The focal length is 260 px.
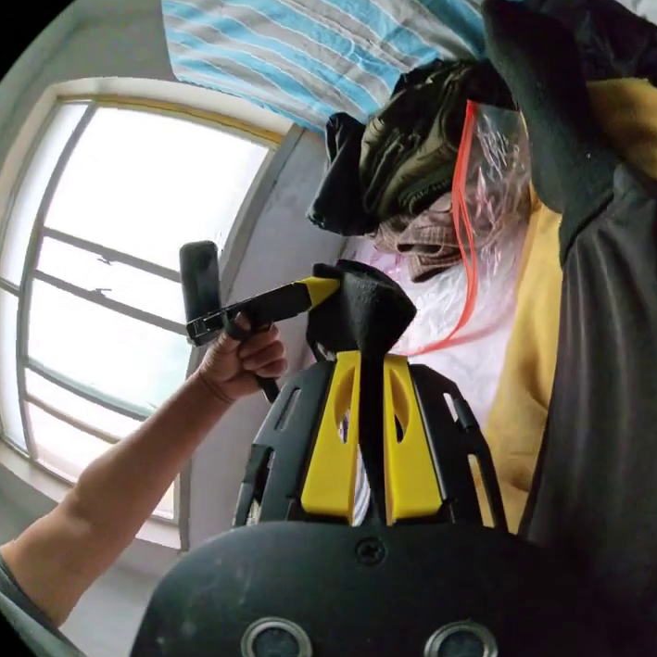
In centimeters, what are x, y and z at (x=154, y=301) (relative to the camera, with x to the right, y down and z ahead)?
(-102.0, -17.1, 136.3)

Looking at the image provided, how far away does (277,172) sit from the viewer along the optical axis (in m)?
1.180

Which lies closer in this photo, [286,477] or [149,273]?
[286,477]

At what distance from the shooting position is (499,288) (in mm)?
309

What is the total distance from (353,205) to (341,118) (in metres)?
0.216

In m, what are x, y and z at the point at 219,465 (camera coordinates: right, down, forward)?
(-0.654, 0.764, 1.324)

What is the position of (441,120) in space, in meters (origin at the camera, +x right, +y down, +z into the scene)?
(0.161, -0.330, 0.312)

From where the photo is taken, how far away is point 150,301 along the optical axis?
4.454 feet

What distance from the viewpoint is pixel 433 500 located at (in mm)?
54

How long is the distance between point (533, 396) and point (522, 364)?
0.033 m

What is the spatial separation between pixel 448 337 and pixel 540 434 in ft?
0.808

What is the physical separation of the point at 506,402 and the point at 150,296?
1690mm

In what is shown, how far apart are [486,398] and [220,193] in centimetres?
160.4

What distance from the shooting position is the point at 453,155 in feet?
1.104

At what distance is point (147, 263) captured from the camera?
1.314 m

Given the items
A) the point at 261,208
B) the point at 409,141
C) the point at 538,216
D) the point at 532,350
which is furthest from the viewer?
the point at 261,208

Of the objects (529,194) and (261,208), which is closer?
(529,194)

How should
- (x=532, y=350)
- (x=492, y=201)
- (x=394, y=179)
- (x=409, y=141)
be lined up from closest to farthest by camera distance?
1. (x=532, y=350)
2. (x=492, y=201)
3. (x=409, y=141)
4. (x=394, y=179)

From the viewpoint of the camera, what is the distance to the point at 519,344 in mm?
207

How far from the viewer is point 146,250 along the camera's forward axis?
51.35 inches

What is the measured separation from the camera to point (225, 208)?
1.371 m

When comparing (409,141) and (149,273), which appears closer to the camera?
(409,141)

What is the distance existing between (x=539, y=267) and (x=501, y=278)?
97 millimetres
